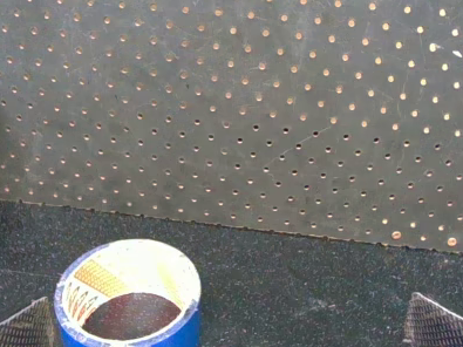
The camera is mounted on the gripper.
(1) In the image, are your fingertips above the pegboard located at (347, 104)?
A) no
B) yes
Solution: A) no
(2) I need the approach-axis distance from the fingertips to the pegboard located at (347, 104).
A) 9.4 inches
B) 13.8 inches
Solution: A) 9.4 inches
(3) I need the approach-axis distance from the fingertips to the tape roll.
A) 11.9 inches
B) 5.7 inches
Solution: B) 5.7 inches
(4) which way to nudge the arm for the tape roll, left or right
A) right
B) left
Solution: B) left
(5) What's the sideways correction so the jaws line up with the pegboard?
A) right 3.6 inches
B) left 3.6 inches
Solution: A) right 3.6 inches
